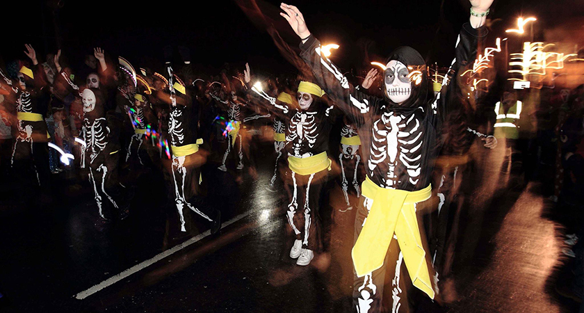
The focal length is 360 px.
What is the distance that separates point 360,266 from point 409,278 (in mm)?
490

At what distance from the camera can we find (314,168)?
13.6 feet

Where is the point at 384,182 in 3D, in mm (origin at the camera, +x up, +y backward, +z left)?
(-194, -2686, -686)

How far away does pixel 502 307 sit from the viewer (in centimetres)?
350

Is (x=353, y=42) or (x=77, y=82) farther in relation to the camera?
(x=353, y=42)

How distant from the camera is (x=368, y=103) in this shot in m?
2.78

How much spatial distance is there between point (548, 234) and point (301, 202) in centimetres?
387

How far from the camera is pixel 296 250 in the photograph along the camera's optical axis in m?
4.51

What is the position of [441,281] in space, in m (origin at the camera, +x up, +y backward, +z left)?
(-1.38, -3.98, -1.65)

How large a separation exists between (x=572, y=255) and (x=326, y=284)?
3.24 meters

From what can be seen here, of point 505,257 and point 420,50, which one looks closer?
point 505,257

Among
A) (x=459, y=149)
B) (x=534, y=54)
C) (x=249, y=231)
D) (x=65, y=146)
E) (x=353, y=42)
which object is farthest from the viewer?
(x=353, y=42)

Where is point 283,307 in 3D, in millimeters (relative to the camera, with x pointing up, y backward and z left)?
(-1476, -3539, 85)

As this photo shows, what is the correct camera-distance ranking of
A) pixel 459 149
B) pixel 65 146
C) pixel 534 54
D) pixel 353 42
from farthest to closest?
pixel 353 42 → pixel 534 54 → pixel 65 146 → pixel 459 149

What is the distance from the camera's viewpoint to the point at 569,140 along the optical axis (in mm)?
5445

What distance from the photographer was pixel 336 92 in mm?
2795

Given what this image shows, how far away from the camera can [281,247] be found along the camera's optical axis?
193 inches

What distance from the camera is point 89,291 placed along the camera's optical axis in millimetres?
3816

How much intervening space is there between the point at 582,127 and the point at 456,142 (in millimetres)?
2677

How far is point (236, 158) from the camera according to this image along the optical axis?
1025 cm

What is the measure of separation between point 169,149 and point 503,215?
5476 millimetres

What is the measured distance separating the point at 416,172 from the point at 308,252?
7.21 ft
